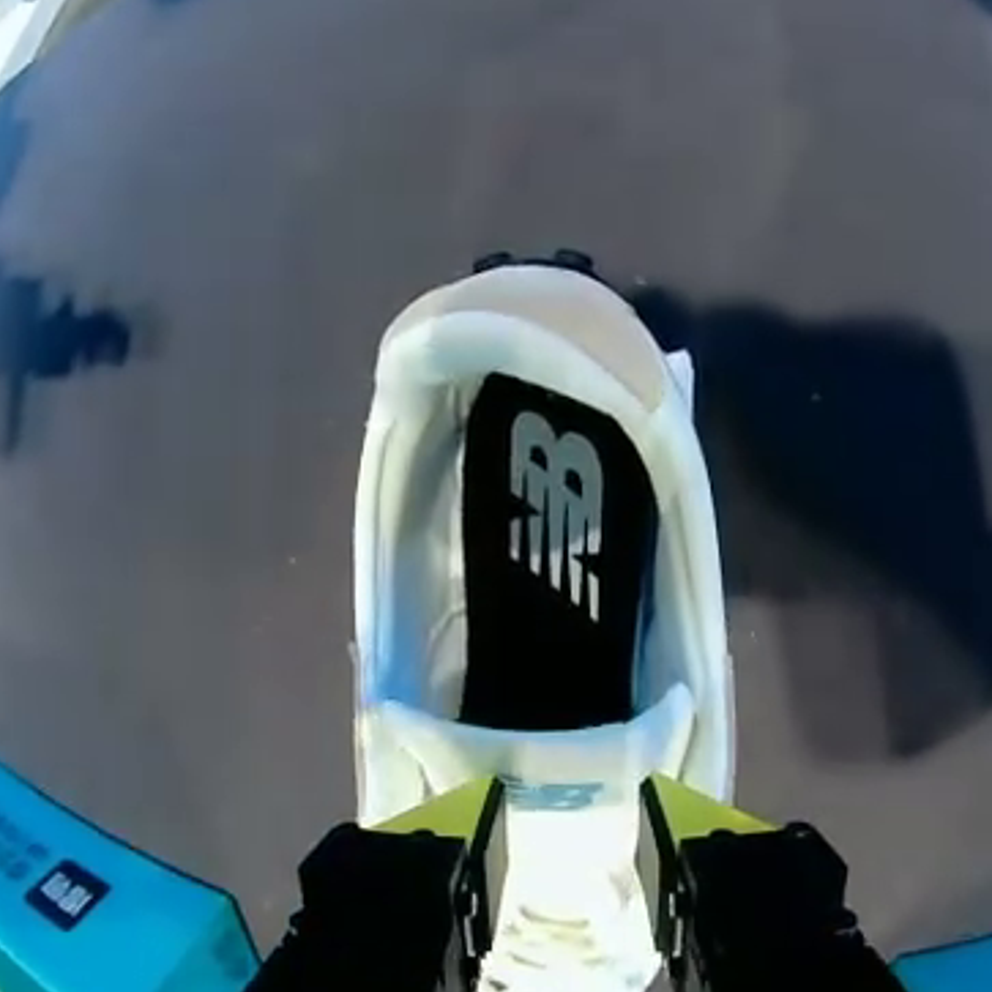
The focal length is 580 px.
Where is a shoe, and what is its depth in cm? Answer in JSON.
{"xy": [539, 597], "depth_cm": 16.7}
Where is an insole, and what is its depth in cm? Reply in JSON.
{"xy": [558, 509], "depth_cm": 16.1}
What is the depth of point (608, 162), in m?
0.182
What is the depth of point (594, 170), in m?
0.183
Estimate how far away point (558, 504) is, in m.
0.160
